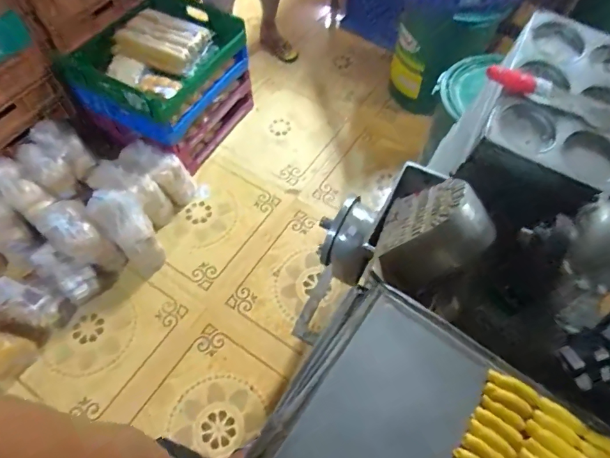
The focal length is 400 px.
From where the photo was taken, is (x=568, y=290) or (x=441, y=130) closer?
(x=568, y=290)

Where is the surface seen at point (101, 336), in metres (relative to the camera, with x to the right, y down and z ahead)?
(-0.693, 0.367, 1.381)

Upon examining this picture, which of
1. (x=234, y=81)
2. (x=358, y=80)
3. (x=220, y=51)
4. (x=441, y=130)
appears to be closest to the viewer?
(x=441, y=130)

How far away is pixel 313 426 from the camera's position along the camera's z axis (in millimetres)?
630

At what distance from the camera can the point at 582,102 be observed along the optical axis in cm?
70.9

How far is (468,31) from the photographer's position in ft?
5.281

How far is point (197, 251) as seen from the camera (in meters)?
1.570

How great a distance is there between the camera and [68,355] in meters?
1.333

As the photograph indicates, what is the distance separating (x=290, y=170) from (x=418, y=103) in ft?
2.310

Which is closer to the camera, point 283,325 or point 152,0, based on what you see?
point 283,325

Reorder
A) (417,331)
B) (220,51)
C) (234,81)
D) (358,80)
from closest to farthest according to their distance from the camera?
(417,331) < (220,51) < (234,81) < (358,80)

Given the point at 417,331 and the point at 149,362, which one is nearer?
the point at 417,331

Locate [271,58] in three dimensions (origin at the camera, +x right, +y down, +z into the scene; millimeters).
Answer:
(-176, -901, 2144)

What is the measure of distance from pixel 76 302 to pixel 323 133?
1248 millimetres

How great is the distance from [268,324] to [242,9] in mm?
1441

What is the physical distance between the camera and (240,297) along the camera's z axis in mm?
1489

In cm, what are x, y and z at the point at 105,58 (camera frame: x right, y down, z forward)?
(-74.3, -63.3, 150.7)

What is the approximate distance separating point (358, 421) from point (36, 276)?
1.281 meters

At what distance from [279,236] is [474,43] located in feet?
3.647

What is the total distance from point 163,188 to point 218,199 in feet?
0.785

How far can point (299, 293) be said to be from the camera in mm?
1486

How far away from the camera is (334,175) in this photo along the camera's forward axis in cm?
170.9

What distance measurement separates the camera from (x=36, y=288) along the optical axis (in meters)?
1.344
